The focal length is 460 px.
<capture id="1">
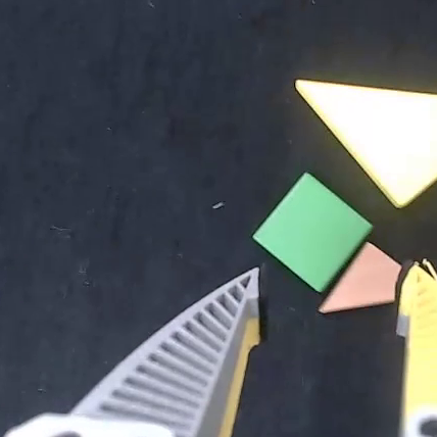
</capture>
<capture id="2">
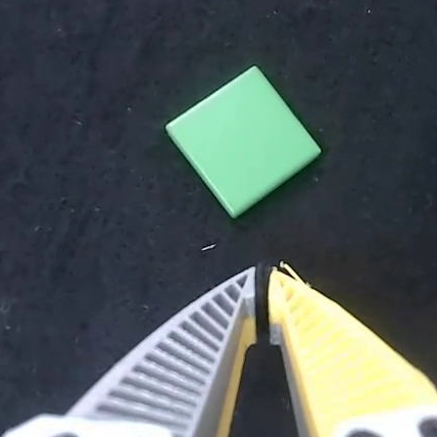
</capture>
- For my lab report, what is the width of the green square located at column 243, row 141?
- 0.035 meters
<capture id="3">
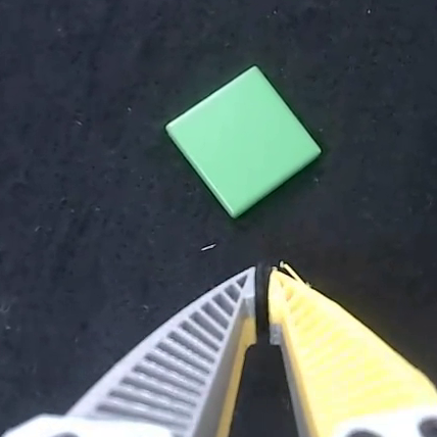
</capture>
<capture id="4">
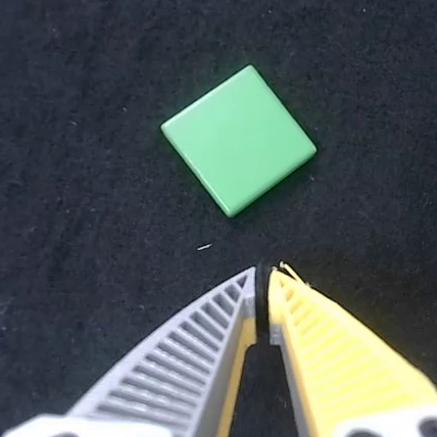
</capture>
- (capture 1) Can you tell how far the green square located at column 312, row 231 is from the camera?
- 0.186 meters
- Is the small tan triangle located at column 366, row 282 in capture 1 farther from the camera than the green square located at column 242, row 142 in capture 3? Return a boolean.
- True
